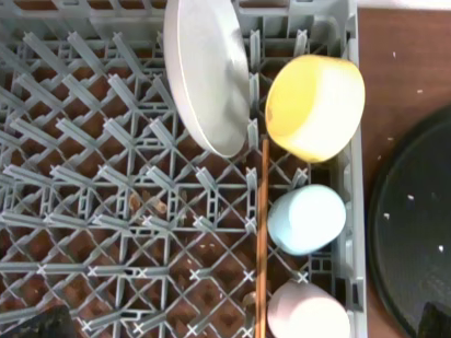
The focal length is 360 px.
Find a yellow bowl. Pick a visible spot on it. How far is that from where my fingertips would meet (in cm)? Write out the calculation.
Where the fingertips would meet: at (246, 323), depth ≈ 9.5 cm
Yellow bowl: at (315, 104), depth ≈ 35.0 cm
Forward = object depth − fingertip depth = 35.0 − 9.5 = 25.5 cm
Right of the fingertips ≈ 6.6 cm
Down from the fingertips ≈ -12.5 cm
Total distance = √(forward² + right² + down²) = √(25.5² + 6.6² + (-12.5)²) = 29.2 cm
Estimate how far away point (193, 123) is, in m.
0.322
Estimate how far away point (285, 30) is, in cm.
46.9
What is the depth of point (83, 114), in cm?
48.2
